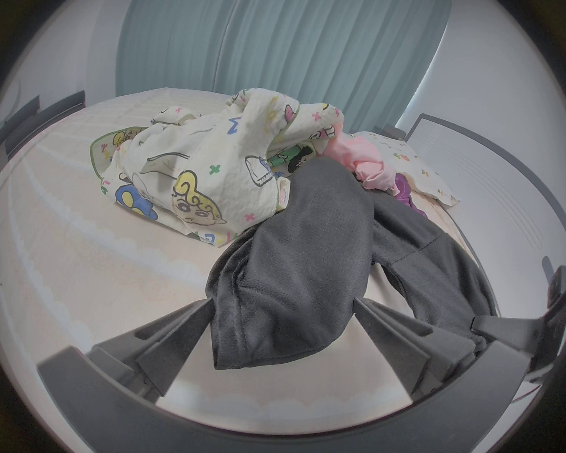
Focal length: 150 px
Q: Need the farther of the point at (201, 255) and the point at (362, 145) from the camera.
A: the point at (362, 145)
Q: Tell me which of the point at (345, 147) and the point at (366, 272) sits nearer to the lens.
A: the point at (366, 272)
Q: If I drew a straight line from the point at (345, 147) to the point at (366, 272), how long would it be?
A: 13.4 centimetres
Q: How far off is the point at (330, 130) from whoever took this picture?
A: 14.0 centimetres
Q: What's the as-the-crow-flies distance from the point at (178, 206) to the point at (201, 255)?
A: 4.1 centimetres
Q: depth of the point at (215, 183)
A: 8.1 centimetres
